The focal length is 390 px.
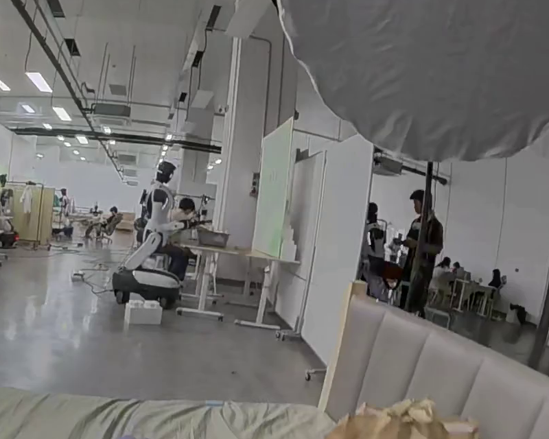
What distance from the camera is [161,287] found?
12.295 feet

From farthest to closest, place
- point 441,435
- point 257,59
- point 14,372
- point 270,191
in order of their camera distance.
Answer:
point 257,59
point 270,191
point 14,372
point 441,435

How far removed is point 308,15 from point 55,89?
7.419 m

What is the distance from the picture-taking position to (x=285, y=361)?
2.977 meters

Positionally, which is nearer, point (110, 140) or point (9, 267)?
point (9, 267)

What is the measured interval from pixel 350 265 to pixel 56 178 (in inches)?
233.62

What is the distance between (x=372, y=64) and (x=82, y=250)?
6.412 m

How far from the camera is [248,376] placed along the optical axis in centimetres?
249.9

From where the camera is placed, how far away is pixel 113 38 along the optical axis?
665.0 centimetres

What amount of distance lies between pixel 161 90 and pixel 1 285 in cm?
523.8

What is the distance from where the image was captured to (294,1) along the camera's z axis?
982 mm

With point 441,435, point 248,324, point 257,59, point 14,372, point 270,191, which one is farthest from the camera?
point 257,59

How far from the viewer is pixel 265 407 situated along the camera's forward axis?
1029mm

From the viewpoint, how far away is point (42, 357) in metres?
2.094

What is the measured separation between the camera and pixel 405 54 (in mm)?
990

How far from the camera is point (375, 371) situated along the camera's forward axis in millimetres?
899

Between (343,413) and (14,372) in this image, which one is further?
(14,372)

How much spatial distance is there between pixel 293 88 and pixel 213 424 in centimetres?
616.9

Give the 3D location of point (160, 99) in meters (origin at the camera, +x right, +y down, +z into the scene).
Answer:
(-2.144, -2.492, 7.567)

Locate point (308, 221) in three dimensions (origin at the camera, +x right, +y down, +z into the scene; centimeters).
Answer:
(33.2, 1.1, 385.2)

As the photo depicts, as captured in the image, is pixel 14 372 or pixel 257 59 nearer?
pixel 14 372

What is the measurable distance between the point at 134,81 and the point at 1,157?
309.1 centimetres

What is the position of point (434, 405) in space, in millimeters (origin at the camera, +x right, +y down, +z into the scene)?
(263, 260, 538)
